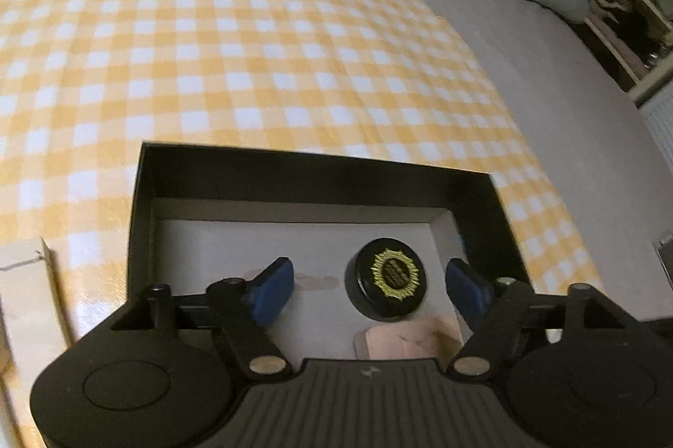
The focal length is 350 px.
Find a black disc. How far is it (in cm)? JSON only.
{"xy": [384, 277], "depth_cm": 19.2}
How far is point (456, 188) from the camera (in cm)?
21.4
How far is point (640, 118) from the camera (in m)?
0.921
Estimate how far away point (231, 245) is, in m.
0.177
